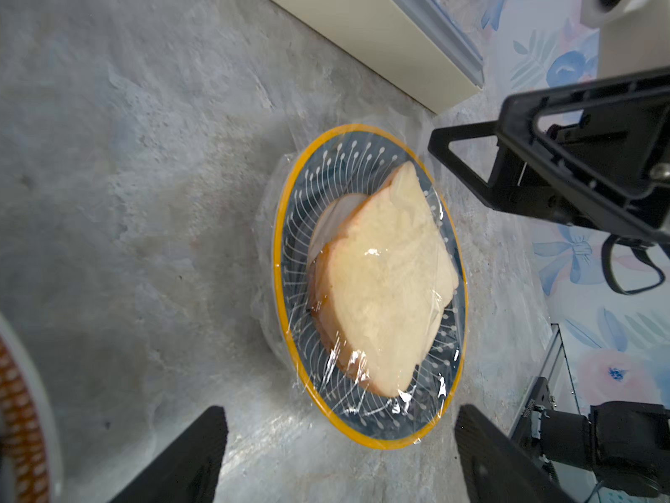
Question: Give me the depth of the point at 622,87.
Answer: It's about 4.4 inches away.

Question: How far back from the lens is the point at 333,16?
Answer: It's 8.7 inches away.

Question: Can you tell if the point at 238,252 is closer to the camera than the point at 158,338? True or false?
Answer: False

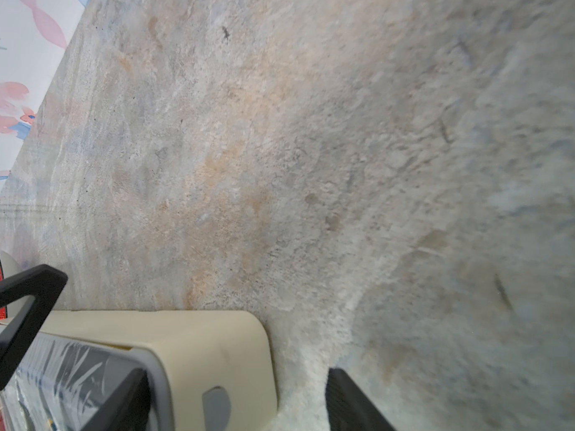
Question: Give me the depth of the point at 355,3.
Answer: It's about 4.8 inches away.

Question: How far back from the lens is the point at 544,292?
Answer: It's 3.6 inches away.

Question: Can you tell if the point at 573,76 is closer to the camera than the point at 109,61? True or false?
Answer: True

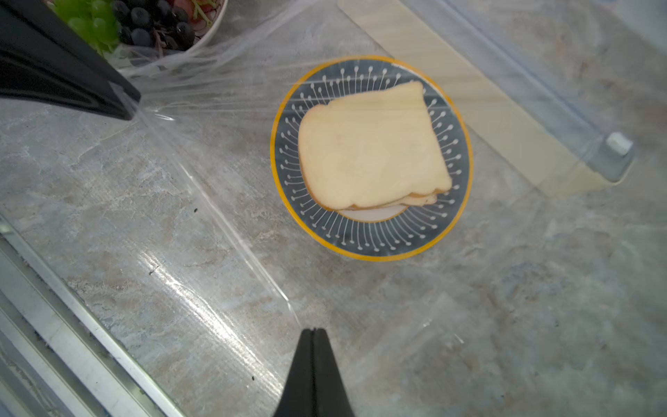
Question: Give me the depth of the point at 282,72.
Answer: It's about 11.5 inches away.

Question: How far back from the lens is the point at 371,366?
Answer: It's 9.2 inches away.

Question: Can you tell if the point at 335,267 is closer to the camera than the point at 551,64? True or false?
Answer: True

